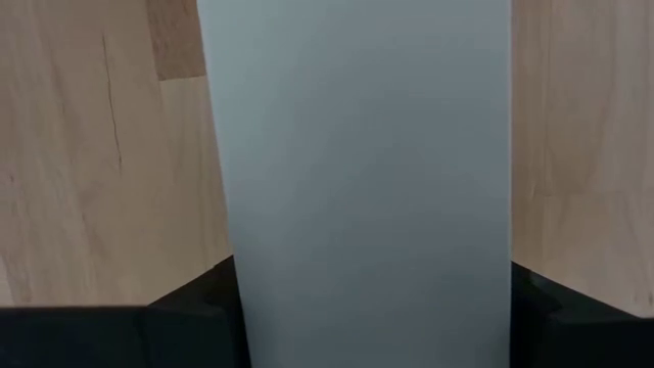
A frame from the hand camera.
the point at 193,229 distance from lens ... 14 cm
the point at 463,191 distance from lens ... 6 cm
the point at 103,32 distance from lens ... 14 cm
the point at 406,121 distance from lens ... 6 cm
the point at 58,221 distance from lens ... 15 cm
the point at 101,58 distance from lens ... 14 cm
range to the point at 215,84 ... 6 cm
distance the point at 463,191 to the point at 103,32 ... 15 cm
